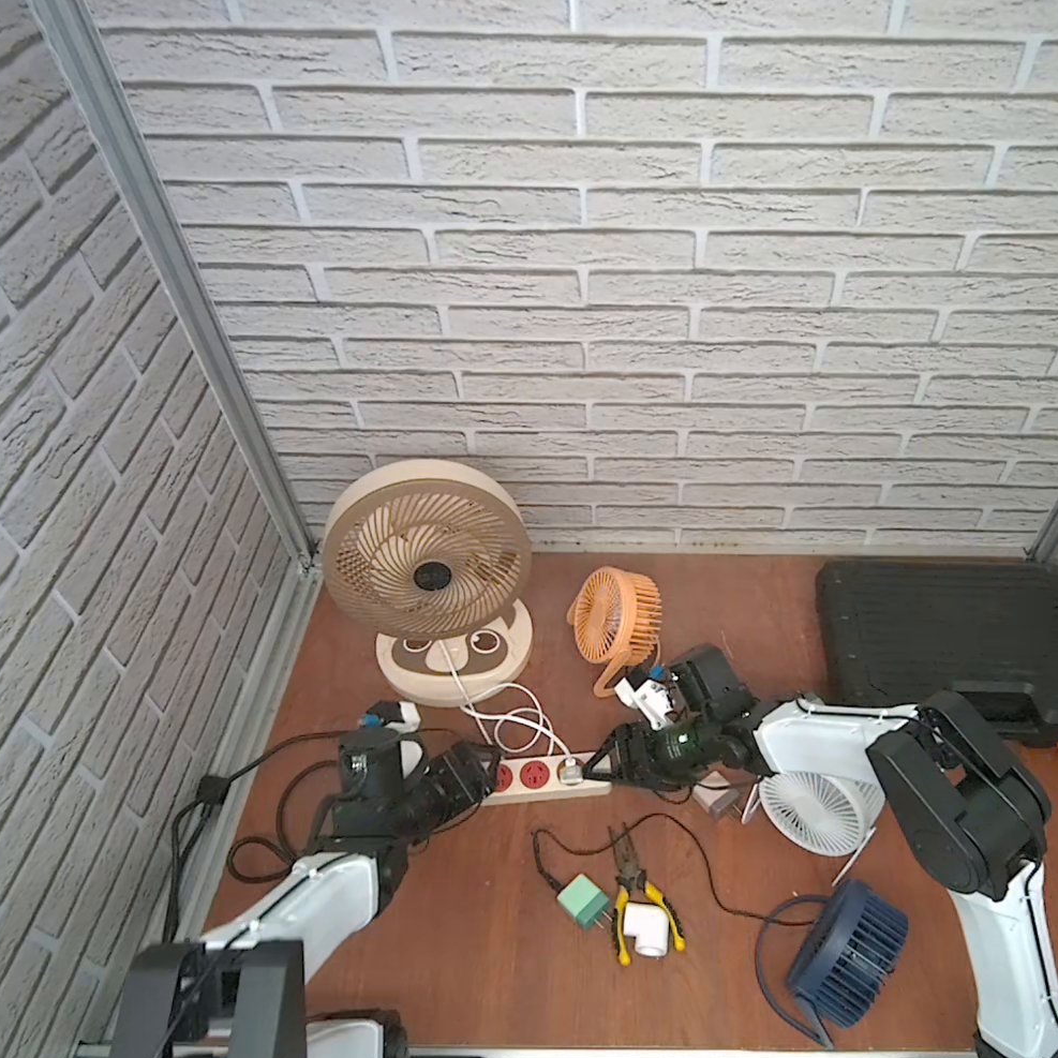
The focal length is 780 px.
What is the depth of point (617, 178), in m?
0.84
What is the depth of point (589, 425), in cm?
108.8
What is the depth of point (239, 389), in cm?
101.9
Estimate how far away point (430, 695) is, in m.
1.04
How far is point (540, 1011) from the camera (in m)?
0.81
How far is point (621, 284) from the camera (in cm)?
93.1
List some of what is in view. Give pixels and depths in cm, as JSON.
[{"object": "green plug adapter", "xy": [581, 898], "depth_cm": 86.0}, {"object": "navy blue desk fan", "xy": [847, 954], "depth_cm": 72.0}, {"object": "black plastic tool case", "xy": [1017, 652], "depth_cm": 101.1}, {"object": "navy fan black cable", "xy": [805, 896], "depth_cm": 88.6}, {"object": "large beige desk fan", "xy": [432, 557], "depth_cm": 87.3}, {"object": "thin black fan cable", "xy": [557, 885], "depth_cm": 87.7}]
